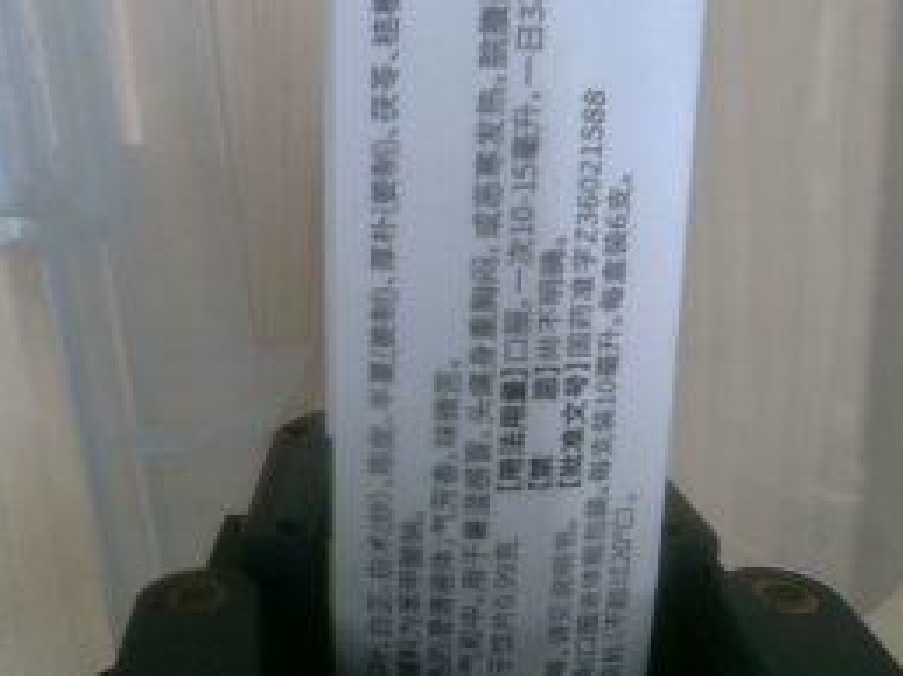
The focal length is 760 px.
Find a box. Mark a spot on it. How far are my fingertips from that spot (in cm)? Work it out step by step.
Where the fingertips would meet: at (433, 464), depth: about 11.2 cm
Box: at (498, 404), depth: about 6.5 cm
Ahead = object depth - fingertip depth = 6.5 - 11.2 = -4.7 cm
Right of the fingertips: about 0.2 cm
Down from the fingertips: about -0.8 cm
Straight-line distance = sqrt(ahead^2 + right^2 + down^2) = sqrt((-4.7)^2 + 0.2^2 + (-0.8)^2) = 4.8 cm
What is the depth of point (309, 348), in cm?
20.1
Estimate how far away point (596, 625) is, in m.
0.071
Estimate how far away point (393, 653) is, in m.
0.070
